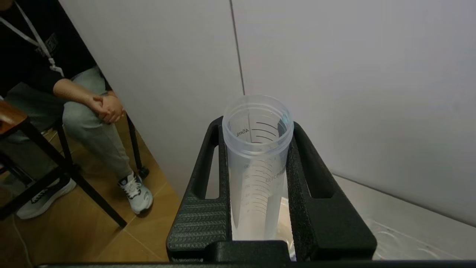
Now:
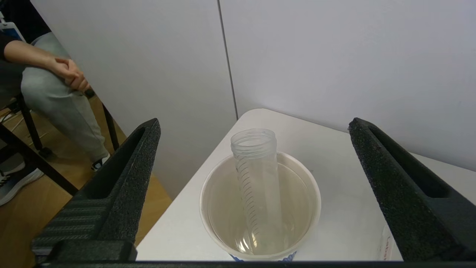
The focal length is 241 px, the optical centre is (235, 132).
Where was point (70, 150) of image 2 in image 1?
[97, 166]
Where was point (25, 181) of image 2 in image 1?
[59, 194]
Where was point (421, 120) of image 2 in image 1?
[379, 172]
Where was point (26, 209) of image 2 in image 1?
[60, 220]
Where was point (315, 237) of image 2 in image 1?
hidden
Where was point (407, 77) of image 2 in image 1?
[366, 146]
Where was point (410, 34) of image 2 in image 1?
[364, 123]
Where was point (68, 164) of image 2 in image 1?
[95, 179]
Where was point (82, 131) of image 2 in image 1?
[113, 152]
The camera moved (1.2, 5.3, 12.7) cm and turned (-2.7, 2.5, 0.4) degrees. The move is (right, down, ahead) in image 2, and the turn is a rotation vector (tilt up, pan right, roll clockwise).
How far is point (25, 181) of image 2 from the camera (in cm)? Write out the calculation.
Same point in image 1: (59, 194)
Lens distortion: small
Without the rotation = (59, 194) rotated by (2.7, -2.5, -0.4) degrees = (45, 185)
Disparity in x = 45 - 25 = 20 px
Pixels from centre = 45 - 235 = -190 px
Depth = (focal length * move right - pixels from centre * move ahead) / disparity = (241 * 1.2 - (-190) * 12.7) / 20 = (289.2 - (-2413)) / 20 = 2702.2 / 20 = 135.1 cm
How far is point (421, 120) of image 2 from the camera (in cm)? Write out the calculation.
Same point in image 1: (379, 172)
Lens distortion: small
Without the rotation = (379, 172) rotated by (2.7, -2.5, -0.4) degrees = (364, 159)
Disparity in x = 364 - 421 = -57 px
Pixels from centre = 364 - 235 = 129 px
Depth = (focal length * move right - pixels from centre * move ahead) / disparity = (241 * 1.2 - 129 * 12.7) / (-57) = (289.2 - 1638.3) / (-57) = -1349.1 / (-57) = 23.7 cm
